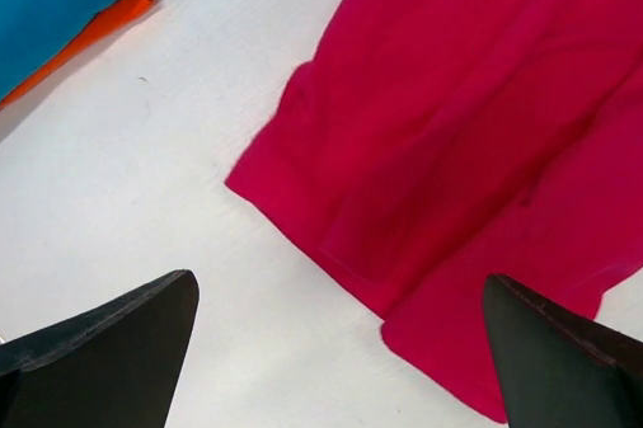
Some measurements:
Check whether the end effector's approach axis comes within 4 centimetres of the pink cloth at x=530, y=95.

No

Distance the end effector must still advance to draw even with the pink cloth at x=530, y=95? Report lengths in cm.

13.2

